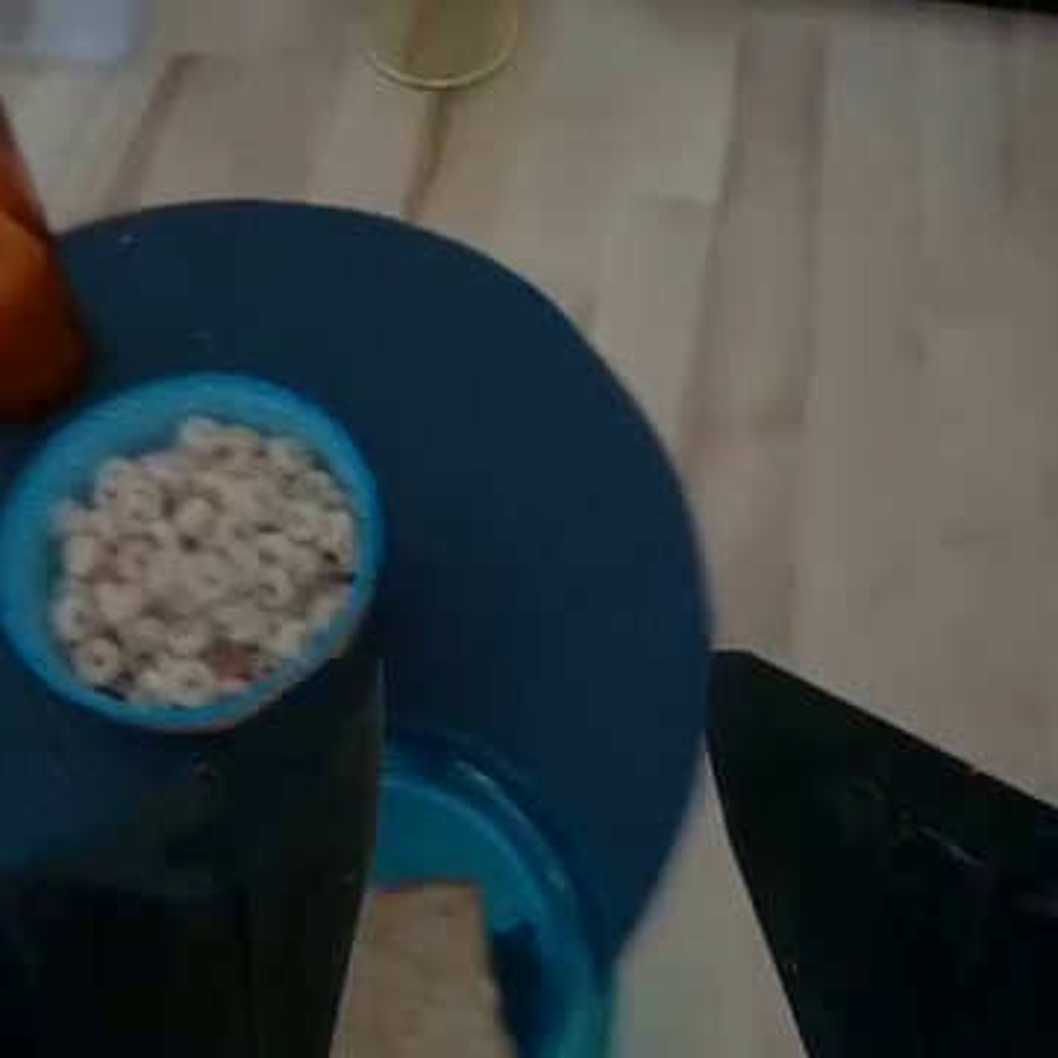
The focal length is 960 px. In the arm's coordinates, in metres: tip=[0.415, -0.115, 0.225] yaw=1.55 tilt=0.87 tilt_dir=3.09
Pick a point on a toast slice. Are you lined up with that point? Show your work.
Toast slice: pixel (415, 980)
Going straight down, the gripper lands at: (486, 941)
Error right in the picture: about -0.022 m
Error up in the picture: about -0.011 m
Picture right, in the arm's axes = (cos(yaw), sin(yaw)) = (cos(1.55), sin(1.55)) = (0.021, 1.000)
Picture up, in the arm's axes = (-sin(yaw), cos(yaw)) = (-1.000, 0.021)
Move = error right * picture right + error up * picture up = -0.022 * (0.021, 1.000) + (-0.011) * (-1.000, 0.021) = (0.011, -0.022) m
New position = tip + move = (0.415, -0.115) + (0.011, -0.022) = (0.426, -0.137) m
Length of the move = sqrt(0.011^2 + (-0.022)^2) = 0.025 m
Lined up (within 0.02 m)? 0.025 >= 0.02, so no
